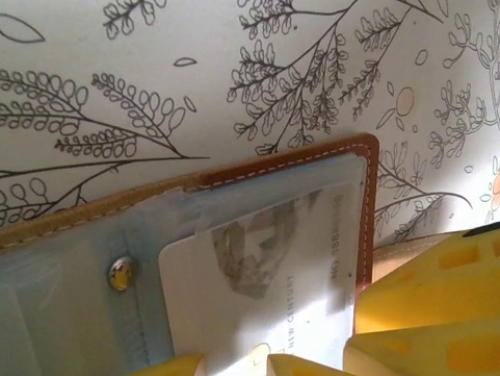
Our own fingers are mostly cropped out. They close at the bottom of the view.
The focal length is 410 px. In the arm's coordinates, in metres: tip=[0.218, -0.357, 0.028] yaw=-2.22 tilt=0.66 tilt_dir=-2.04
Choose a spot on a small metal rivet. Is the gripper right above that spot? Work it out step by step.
Small metal rivet: pixel (124, 269)
Going straight down, the gripper lands at: (227, 362)
Gap right in the picture ≈ -0.022 m
Gap up in the picture ≈ 0.030 m
Picture right, in the arm's axes = (cos(yaw), sin(yaw)) = (cos(-2.22), sin(-2.22)) = (-0.605, -0.797)
Picture up, in the arm's axes = (-sin(yaw), cos(yaw)) = (0.797, -0.605)
Move = gap right * picture right + gap up * picture up = -0.022 * (-0.605, -0.797) + 0.030 * (0.797, -0.605) = (0.037, -0.001) m
New position = tip + move = (0.218, -0.357) + (0.037, -0.001) = (0.255, -0.358) m
Length of the move = sqrt(0.037^2 + (-0.001)^2) = 0.037 m
Lined up (within 0.02 m)? 0.037 >= 0.02, so no
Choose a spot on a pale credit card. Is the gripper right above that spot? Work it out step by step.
Pale credit card: pixel (258, 286)
Going straight down, the gripper lands at: (227, 362)
Gap right in the picture ≈ 0.009 m
Gap up in the picture ≈ 0.018 m
Picture right, in the arm's axes = (cos(yaw), sin(yaw)) = (cos(-2.22), sin(-2.22)) = (-0.605, -0.797)
Picture up, in the arm's axes = (-sin(yaw), cos(yaw)) = (0.797, -0.605)
Move = gap right * picture right + gap up * picture up = 0.009 * (-0.605, -0.797) + 0.018 * (0.797, -0.605) = (0.009, -0.018) m
New position = tip + move = (0.218, -0.357) + (0.009, -0.018) = (0.227, -0.375) m
Length of the move = sqrt(0.009^2 + (-0.018)^2) = 0.02012 m
Lined up (within 0.02 m)? 0.02012 >= 0.02, so no
